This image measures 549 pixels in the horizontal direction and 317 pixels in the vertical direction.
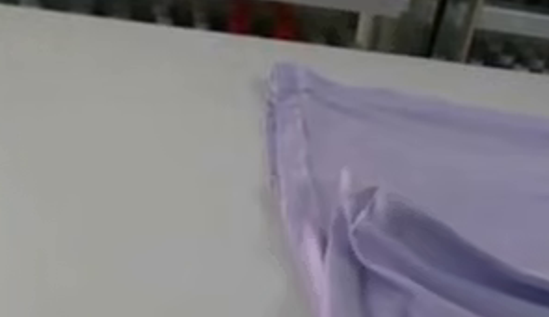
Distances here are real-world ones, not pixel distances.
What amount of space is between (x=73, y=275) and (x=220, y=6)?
999 mm

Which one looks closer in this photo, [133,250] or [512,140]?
[133,250]

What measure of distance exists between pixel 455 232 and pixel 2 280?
0.203 metres

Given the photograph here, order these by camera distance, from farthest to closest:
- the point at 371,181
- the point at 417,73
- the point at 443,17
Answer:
the point at 443,17 > the point at 417,73 > the point at 371,181

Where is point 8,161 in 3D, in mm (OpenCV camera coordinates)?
(-131, 2, 314)

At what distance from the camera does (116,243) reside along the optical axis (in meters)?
0.271

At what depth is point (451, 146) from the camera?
40.4cm

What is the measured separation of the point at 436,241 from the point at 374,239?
0.102ft

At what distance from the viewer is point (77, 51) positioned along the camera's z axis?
44.3cm

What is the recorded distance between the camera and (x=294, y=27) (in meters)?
1.199

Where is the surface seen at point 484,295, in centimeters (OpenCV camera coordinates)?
(9.6, 6.2, 26.8)

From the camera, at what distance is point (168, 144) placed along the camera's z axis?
352mm

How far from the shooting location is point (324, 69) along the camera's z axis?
19.30 inches

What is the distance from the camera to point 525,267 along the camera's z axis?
0.283m

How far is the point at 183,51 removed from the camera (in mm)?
476

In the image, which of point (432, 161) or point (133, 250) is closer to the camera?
point (133, 250)

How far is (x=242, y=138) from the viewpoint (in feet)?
1.220

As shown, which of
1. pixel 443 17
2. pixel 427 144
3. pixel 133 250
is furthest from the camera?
pixel 443 17

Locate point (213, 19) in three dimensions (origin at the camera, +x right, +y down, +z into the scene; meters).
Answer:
(-0.113, -0.258, 1.210)

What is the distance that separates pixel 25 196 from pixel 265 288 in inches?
4.74

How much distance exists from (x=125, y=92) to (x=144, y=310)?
7.74 inches

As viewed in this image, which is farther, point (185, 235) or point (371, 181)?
point (371, 181)

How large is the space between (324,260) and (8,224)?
0.450ft
